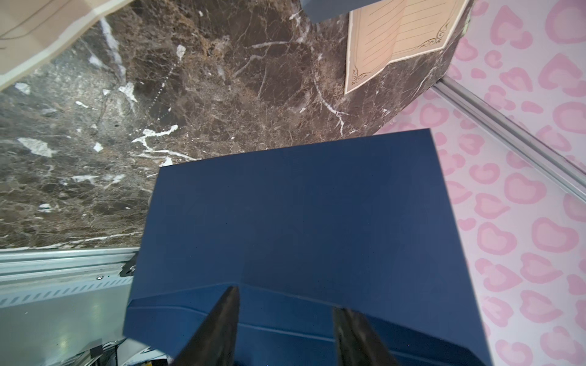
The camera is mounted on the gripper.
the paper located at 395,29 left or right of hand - Right.
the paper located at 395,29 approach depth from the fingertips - 30.3 cm.
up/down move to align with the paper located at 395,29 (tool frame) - Up by 14.1 cm.
